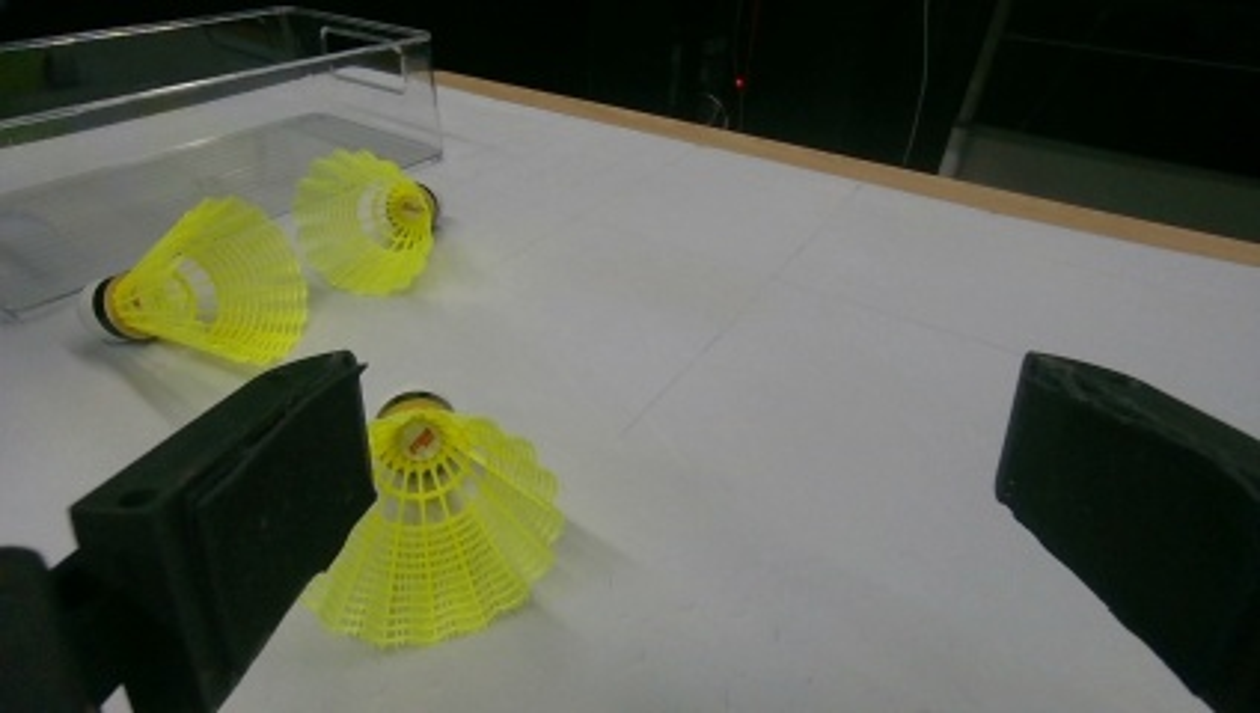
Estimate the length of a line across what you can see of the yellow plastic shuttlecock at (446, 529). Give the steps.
True span ≈ 6.0 cm
Endpoints: (403, 642), (489, 420)
Apparent span = √((489 − 403)² + (642 − 420)²) = 238 px
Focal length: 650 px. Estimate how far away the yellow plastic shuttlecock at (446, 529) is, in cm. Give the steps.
Depth = focal length × true span ÷ apparent span = 650 × 6.0 ÷ 238 = 16.4 cm
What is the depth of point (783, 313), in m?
0.292
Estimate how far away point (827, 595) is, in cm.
17.9
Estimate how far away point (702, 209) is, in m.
0.378
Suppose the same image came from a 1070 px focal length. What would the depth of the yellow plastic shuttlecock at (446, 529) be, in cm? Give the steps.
Depth = focal length × true span ÷ apparent span = 1070 × 6.0 ÷ 238 = 27.0 cm
